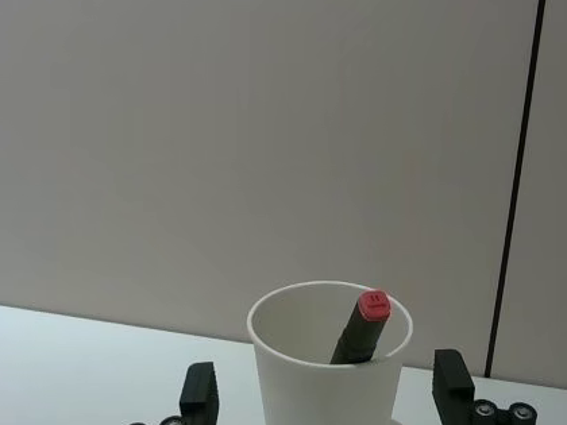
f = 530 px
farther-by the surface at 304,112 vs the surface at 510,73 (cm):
5
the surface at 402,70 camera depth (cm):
35
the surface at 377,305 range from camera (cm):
23
